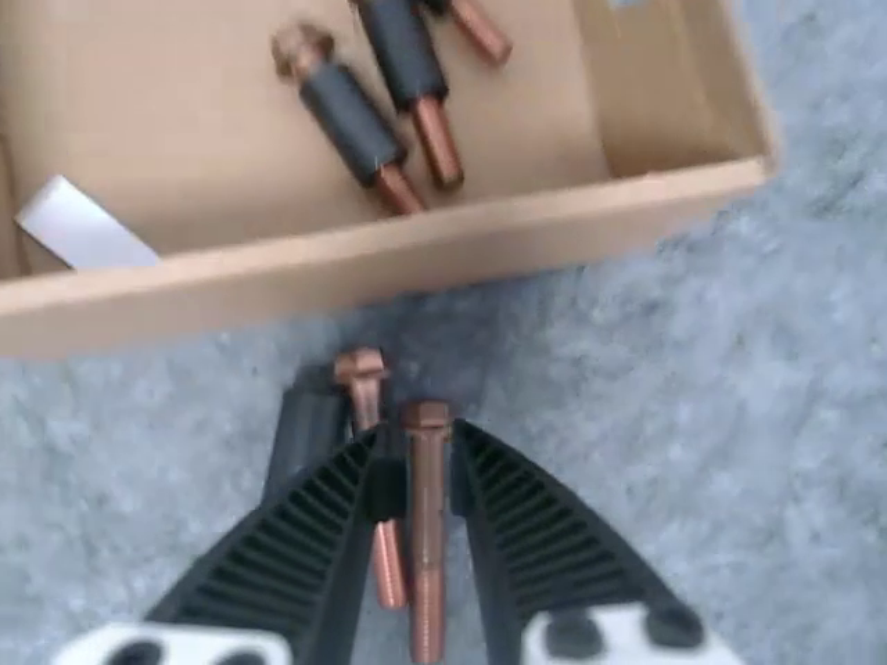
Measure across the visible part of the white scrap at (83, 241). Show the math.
Physical span ~ 1.8 cm
Endpoints: (66, 263), (107, 213)
Span in the image = sqrt((107 - 66)**2 + (263 - 213)**2) = 65 px
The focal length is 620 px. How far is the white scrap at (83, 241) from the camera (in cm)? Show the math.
Distance = focal length * physical span / span in the image = 620 * 1.8 / 65 = 17.2 cm
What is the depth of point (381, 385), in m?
0.180
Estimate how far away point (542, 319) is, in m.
0.197
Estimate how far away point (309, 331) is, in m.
0.188
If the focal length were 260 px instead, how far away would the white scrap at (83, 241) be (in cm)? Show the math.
Distance = focal length * physical span / span in the image = 260 * 1.8 / 65 = 7.2 cm
